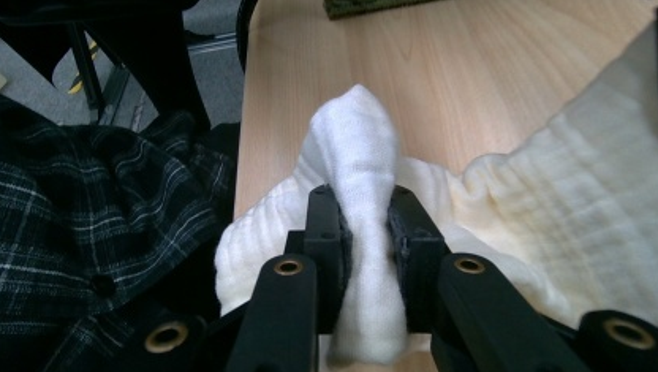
### Depth order question: does pixel (366, 72) come after pixel (499, 216) going away from the camera?
Yes.

### Let me know the depth of pixel (196, 227). (in cm) Leave out the unit.
24.8

### what depth is pixel (298, 144) at
(in cm) Leave out the unit.
22.7

### How far does pixel (125, 122) lie from the point of view of this shot (cm)? Leave out the unit.
122.6

